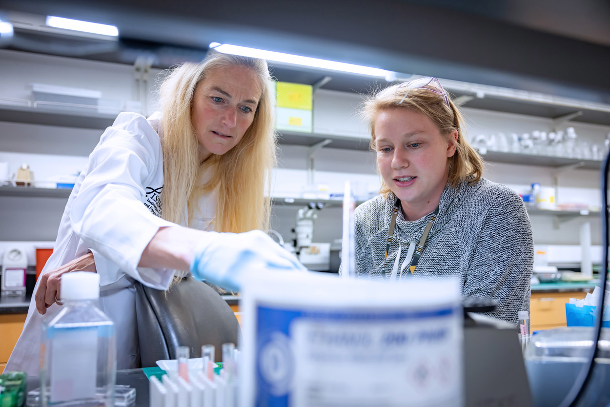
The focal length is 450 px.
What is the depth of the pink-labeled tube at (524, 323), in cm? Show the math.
Opposite edges: (523, 310), (525, 338)
Physical span ~ 5.5 cm
Span in pixels = sqrt((525 - 523)**2 + (338 - 310)**2) = 28 px
Distance from the camera = focal length * physical span / span in pixels = 450 * 5.5 / 28 = 88.4 cm
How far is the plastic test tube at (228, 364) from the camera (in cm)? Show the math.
Opposite edges: (228, 343), (229, 381)
Physical span ~ 4.1 cm
Span in pixels = sqrt((229 - 228)**2 + (381 - 343)**2) = 38 px
Distance from the camera = focal length * physical span / span in pixels = 450 * 4.1 / 38 = 48.6 cm
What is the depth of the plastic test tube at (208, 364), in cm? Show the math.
Opposite edges: (210, 344), (210, 380)
Physical span ~ 4.0 cm
Span in pixels = 380 - 344 = 36 px
Distance from the camera = focal length * physical span / span in pixels = 450 * 4.0 / 36 = 50.0 cm
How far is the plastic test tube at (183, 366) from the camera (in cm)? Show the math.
Opposite edges: (186, 346), (186, 382)
Physical span ~ 3.9 cm
Span in pixels = 382 - 346 = 36 px
Distance from the camera = focal length * physical span / span in pixels = 450 * 3.9 / 36 = 48.8 cm
